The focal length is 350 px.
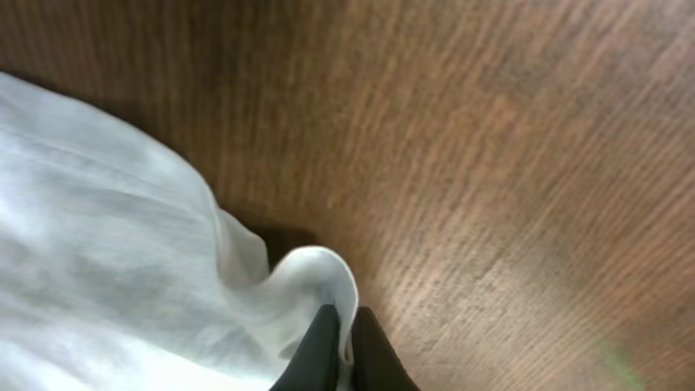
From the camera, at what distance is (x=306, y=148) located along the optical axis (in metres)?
0.079

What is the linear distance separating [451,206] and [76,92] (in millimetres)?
88

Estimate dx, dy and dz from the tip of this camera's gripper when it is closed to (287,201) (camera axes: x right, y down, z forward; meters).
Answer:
(-0.014, -0.033, -0.006)

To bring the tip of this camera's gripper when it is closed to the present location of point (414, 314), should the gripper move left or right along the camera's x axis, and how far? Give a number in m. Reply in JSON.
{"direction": "right", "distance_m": 0.022}

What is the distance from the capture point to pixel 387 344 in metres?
0.071

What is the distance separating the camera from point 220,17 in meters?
0.064

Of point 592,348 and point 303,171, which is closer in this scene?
point 303,171

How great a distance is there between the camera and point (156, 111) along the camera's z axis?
0.077 metres

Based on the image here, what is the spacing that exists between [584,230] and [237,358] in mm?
120

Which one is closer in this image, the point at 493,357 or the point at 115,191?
the point at 115,191

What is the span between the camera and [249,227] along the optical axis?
95 mm

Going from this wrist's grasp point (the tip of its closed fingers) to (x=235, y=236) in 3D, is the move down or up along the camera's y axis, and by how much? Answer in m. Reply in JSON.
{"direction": "up", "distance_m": 0.024}

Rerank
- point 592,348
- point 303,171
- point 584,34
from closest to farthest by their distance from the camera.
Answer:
point 584,34 → point 303,171 → point 592,348

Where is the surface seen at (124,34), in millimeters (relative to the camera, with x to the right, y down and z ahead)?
(-43, -31, 68)

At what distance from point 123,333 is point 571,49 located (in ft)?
0.524

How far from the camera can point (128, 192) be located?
0.090 meters

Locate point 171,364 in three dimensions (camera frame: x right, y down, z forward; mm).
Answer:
(-70, 69, 141)

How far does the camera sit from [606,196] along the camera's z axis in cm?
7.8

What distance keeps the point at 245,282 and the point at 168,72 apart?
0.195 ft

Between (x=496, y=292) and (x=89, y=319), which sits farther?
(x=89, y=319)

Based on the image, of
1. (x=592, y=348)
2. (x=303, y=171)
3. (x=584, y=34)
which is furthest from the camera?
(x=592, y=348)

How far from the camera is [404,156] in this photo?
7.7 cm

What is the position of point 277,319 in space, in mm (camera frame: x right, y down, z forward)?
(-21, 39, 110)

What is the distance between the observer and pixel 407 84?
0.068 metres

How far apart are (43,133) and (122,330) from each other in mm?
81

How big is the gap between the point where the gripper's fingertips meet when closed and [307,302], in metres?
0.013
